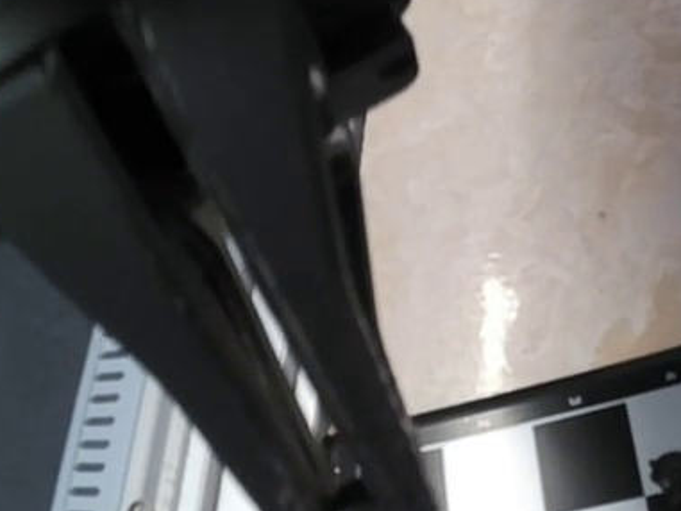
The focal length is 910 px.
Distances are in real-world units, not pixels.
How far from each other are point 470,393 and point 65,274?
23.2 cm

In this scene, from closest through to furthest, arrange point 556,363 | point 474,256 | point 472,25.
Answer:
point 556,363
point 474,256
point 472,25

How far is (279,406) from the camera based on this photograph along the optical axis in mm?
126

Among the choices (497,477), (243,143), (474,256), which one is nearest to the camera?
(243,143)

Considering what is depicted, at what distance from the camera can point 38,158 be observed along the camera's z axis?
112 mm

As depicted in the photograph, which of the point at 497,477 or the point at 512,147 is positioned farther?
the point at 512,147

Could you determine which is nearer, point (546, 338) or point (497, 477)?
point (497, 477)

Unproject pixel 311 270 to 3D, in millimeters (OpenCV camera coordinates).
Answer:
(-4, 2, 113)

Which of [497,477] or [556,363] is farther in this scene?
[556,363]

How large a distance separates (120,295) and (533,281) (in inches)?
9.58

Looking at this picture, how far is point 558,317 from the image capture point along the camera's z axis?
324 mm

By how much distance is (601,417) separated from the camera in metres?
0.282

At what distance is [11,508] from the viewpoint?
400 mm

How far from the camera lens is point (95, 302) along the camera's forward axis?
0.377 ft

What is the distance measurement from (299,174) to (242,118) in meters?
0.010

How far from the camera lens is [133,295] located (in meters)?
0.115

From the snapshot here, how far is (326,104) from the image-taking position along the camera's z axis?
120mm

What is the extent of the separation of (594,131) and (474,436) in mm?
136

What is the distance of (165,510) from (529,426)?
6.11 inches

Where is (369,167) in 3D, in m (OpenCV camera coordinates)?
(0.013, -0.039, 0.403)

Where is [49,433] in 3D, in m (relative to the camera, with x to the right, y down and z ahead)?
(-0.135, 0.083, 0.411)

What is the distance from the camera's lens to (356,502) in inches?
4.61

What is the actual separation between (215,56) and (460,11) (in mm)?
332
